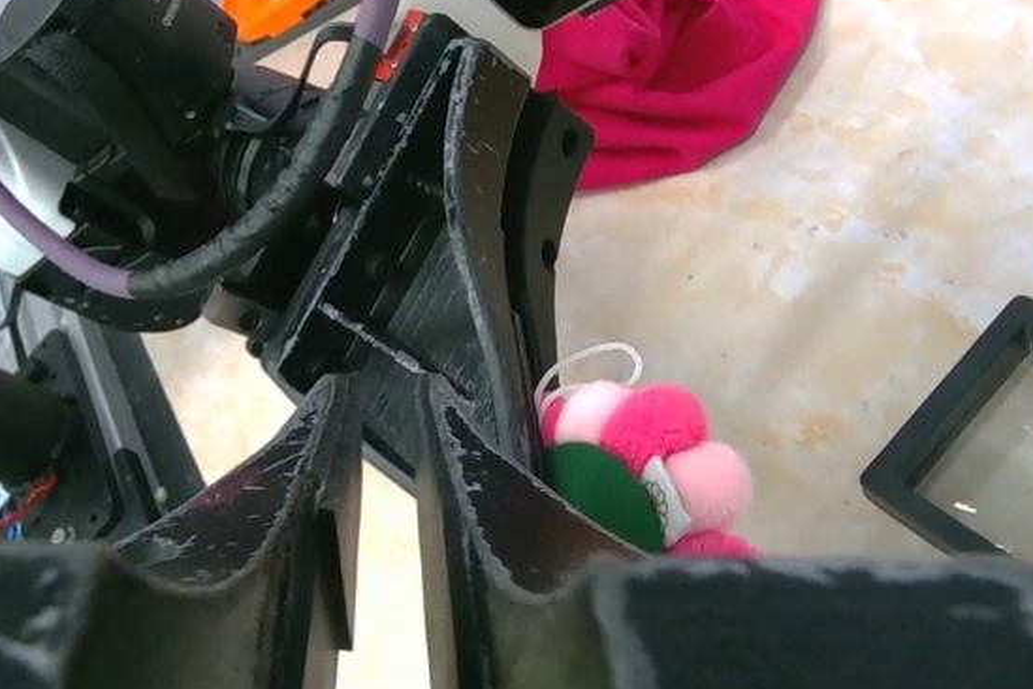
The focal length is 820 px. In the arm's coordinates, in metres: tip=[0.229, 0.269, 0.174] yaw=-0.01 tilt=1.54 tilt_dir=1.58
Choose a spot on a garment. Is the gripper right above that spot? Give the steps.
Garment: pixel (667, 70)
Going straight down, the gripper lands at: (690, 604)
Offset right in the image ≈ 0.045 m (measured in the arm's xy plane; from this camera angle, the point appears left of the landing spot)
Offset up in the image ≈ 0.198 m
Image right, in the arm's axes = (cos(yaw), sin(yaw)) = (cos(-0.01), sin(-0.01)) = (1.000, -0.010)
Image up, in the arm's axes = (-sin(yaw), cos(yaw)) = (0.010, 1.000)
Move = offset right · image right + offset up · image up = 0.045 · (1.000, -0.010) + 0.198 · (0.010, 1.000) = (0.047, 0.198) m
Goal = tip + move = (0.229, 0.269) + (0.047, 0.198) = (0.276, 0.467) m
Distance to move = √(0.047² + 0.198²) = 0.204 m
Lined up (within 0.02 m)? 0.204 ≥ 0.02, so no
